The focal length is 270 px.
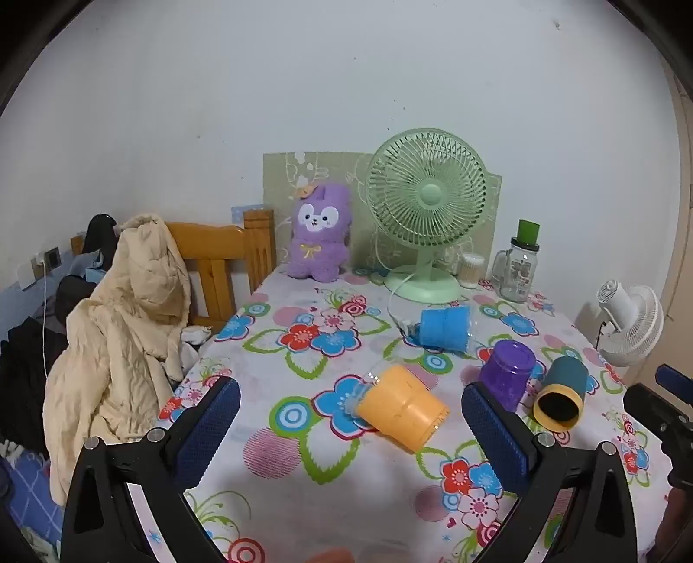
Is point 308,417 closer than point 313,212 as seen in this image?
Yes

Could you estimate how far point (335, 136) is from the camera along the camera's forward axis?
1.779 feet

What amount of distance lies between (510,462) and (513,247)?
1.919 ft

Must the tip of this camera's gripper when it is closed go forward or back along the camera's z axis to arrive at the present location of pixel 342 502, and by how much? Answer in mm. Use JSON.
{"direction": "forward", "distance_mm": 50}

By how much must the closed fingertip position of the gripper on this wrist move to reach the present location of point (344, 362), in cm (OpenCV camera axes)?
(-0.5, 4.7, 22.3)

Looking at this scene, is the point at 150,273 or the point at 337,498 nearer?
the point at 337,498

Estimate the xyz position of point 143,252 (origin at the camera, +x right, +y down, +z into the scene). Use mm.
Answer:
(-497, -120, 493)

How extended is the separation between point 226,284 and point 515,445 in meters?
0.75

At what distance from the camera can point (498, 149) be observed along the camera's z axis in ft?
1.69

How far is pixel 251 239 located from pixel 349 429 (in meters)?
0.52

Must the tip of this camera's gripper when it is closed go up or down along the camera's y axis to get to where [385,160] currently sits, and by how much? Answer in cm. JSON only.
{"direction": "up", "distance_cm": 26.9}

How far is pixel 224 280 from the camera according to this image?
0.69 meters

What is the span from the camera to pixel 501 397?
23.9 cm

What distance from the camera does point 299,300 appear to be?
0.51 m

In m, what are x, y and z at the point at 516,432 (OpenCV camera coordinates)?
(0.056, 0.044, 0.068)

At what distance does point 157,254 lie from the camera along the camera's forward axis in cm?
55.2

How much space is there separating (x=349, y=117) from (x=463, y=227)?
0.38 metres

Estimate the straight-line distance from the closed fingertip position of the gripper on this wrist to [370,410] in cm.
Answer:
12.1

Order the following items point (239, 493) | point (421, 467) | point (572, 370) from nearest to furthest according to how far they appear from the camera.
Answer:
point (239, 493) < point (421, 467) < point (572, 370)

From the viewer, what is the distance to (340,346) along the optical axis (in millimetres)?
384

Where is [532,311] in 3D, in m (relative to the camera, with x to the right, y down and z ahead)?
(0.418, 0.020, 0.505)

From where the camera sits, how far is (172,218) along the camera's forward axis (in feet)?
2.09

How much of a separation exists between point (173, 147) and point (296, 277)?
54.7cm

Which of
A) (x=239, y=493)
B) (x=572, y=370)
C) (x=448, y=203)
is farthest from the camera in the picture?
(x=448, y=203)

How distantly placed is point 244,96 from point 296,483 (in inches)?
30.64

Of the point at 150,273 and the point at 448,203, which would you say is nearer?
the point at 448,203

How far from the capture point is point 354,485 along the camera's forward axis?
19.6 centimetres
